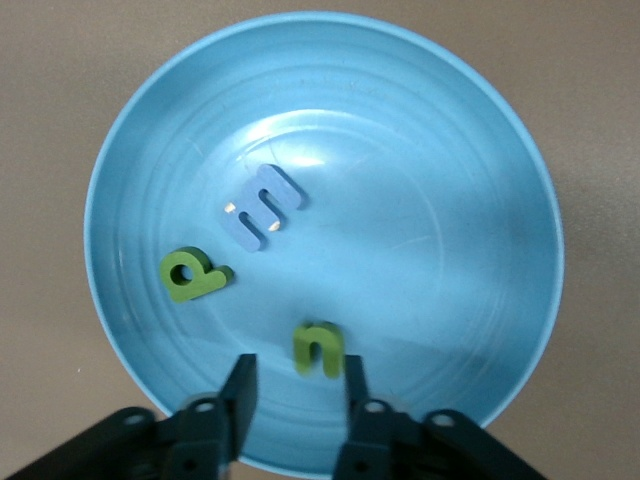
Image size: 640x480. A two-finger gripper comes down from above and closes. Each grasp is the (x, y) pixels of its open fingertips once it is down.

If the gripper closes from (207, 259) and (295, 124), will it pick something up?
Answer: No

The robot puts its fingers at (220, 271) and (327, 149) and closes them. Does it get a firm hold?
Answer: No

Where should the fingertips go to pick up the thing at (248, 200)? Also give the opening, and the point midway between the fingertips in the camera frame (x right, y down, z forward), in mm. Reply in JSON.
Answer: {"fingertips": [[227, 171], [299, 242]], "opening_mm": 46, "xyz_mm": [-27, -17, 177]}

